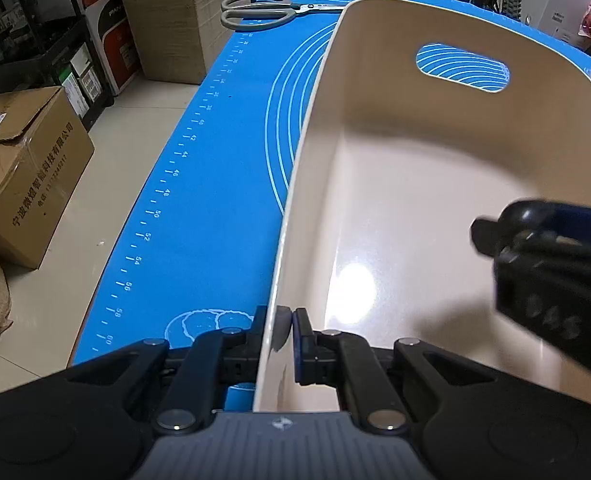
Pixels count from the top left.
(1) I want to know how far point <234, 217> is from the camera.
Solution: about 258 mm
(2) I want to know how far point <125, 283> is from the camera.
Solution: about 231 mm
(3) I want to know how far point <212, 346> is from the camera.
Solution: about 93 mm
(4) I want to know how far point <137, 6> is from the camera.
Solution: about 789 mm
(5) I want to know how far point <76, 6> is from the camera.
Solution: about 679 mm
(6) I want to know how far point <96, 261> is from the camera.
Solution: about 729 mm
